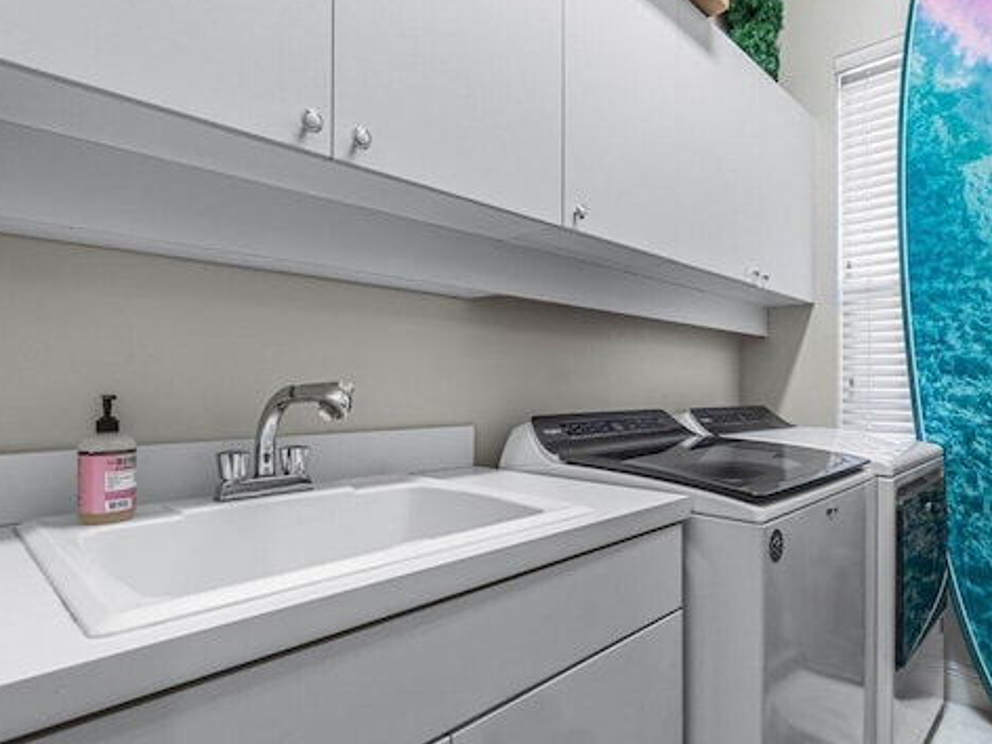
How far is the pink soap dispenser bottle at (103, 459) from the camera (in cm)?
94.6
